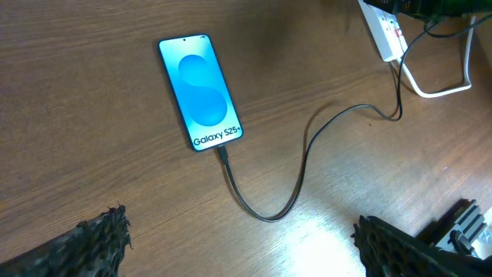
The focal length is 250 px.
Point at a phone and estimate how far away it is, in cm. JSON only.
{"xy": [207, 108], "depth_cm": 34.4}
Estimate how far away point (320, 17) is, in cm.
46.7
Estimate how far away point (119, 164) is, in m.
0.298
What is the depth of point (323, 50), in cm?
45.4
